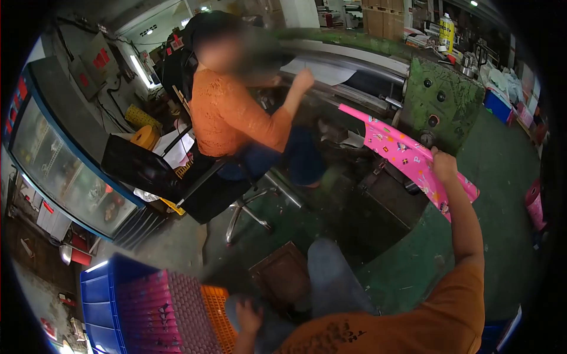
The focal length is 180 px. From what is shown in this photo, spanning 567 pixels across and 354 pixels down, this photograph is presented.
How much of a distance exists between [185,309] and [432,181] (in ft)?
3.204

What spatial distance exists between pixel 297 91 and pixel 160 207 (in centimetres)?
148.8

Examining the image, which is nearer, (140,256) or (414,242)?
(414,242)

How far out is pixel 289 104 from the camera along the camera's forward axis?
60.6 cm

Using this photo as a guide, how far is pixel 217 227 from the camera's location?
1.320 metres

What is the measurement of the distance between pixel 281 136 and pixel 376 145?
35.6 cm

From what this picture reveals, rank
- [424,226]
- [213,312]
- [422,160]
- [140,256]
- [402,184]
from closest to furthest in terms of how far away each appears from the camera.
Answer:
[422,160] < [402,184] < [213,312] < [424,226] < [140,256]

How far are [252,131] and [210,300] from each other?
0.905 m

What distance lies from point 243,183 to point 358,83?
0.834m

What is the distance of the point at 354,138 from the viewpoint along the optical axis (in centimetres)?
133.1

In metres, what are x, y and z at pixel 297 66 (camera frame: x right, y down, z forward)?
(0.111, -0.663, 0.906)

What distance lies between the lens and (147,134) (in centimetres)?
159.2

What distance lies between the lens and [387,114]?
0.573 m

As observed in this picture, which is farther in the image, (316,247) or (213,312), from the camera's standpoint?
(213,312)

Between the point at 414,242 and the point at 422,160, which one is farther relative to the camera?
the point at 414,242

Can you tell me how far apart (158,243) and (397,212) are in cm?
184.3

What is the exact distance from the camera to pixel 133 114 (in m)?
1.986

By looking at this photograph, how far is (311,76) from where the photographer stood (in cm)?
62.4

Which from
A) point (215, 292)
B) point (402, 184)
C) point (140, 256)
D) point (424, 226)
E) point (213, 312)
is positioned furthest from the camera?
point (140, 256)

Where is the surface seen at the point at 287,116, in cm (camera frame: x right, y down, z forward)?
(3.4, -22.0, 59.9)

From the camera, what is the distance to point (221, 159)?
0.751m

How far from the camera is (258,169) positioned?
0.848 meters

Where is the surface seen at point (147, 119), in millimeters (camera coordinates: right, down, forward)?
(-2096, -968, 2220)
